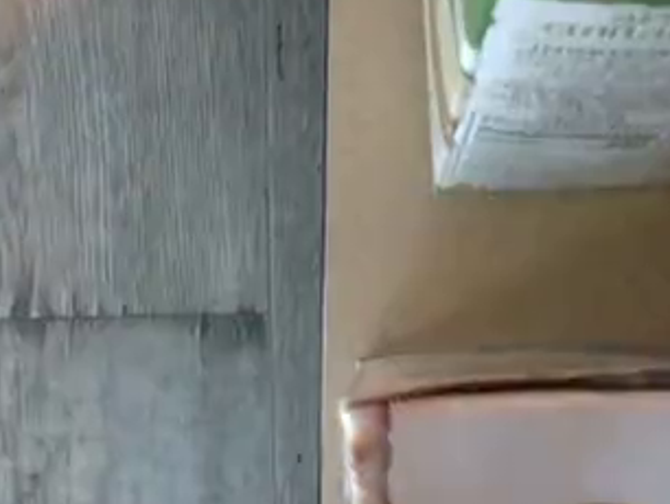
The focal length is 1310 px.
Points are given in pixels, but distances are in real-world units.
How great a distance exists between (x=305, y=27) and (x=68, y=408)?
14.4 cm

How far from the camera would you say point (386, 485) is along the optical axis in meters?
0.138

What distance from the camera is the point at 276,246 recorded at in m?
0.424

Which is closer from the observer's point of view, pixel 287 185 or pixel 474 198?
pixel 474 198

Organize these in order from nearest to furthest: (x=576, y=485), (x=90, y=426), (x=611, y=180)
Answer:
(x=576, y=485) < (x=611, y=180) < (x=90, y=426)

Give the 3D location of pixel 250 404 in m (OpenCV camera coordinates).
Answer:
(-0.027, 0.048, 0.421)

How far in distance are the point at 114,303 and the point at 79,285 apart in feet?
0.042

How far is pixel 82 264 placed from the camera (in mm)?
429

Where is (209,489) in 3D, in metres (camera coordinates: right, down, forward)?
(-0.040, 0.075, 0.420)

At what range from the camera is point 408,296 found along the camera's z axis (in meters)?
0.339

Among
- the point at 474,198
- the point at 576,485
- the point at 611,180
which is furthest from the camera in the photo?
the point at 474,198

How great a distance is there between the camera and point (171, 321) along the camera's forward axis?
16.73 inches

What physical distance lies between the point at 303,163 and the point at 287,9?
1.98 inches

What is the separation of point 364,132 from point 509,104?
0.463 ft

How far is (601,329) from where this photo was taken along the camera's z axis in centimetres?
33.2

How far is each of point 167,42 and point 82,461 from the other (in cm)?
13.7

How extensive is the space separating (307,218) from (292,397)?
58mm

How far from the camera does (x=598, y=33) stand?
0.513 feet

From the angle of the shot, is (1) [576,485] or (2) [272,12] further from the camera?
(2) [272,12]

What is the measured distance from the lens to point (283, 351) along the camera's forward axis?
1.381ft

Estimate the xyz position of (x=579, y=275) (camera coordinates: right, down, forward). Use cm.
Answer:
(6.2, 0.6, 33.4)

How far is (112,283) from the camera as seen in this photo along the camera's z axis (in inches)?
16.84

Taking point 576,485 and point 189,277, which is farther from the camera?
point 189,277
